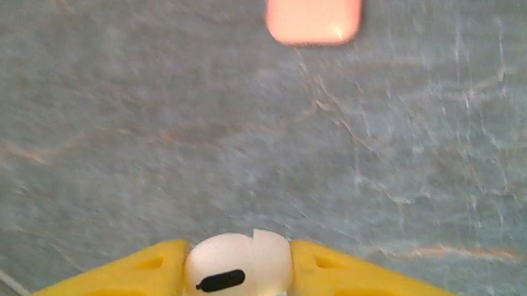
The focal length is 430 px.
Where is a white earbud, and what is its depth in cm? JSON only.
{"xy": [233, 272], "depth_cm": 8.0}
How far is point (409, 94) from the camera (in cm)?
25.1
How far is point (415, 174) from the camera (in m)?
0.247
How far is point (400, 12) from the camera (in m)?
0.256
